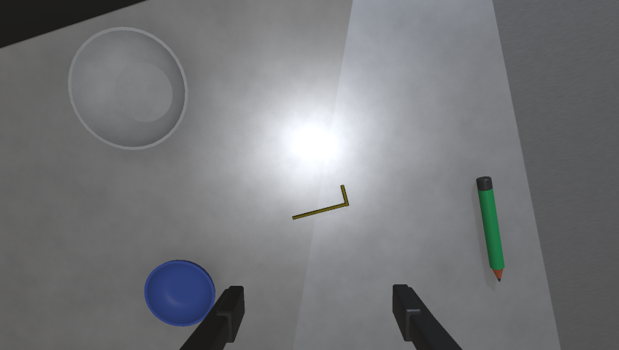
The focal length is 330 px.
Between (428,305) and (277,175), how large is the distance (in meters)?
0.241

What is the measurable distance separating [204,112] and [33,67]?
18.9cm

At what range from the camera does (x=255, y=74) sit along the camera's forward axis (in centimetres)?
36.2

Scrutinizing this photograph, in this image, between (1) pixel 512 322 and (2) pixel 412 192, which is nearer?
(2) pixel 412 192

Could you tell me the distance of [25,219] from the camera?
0.390 m

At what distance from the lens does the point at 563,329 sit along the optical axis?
1079 mm

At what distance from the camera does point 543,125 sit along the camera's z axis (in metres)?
0.974

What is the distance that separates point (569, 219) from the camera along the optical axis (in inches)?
40.13

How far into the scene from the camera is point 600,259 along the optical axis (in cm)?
103.9

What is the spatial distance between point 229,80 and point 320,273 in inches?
9.63

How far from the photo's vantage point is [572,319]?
1073mm

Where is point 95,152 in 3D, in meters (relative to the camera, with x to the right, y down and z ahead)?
(-0.241, -0.026, 0.377)

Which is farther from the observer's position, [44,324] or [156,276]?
[44,324]

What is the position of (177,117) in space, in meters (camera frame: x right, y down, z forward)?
(-0.137, -0.060, 0.348)

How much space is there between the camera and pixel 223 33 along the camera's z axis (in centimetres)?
35.5

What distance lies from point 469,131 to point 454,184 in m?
0.062

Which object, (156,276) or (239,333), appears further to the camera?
(239,333)
